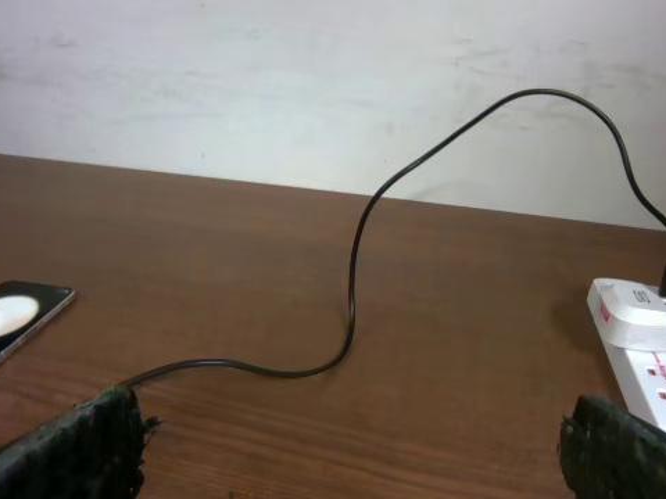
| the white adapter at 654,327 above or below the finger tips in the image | Above. |
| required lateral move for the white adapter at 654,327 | Right. |
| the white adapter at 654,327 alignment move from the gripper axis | Right 8.4 in and down 4.6 in. |
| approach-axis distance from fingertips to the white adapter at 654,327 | 7.9 in. |
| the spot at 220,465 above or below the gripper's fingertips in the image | Below. |
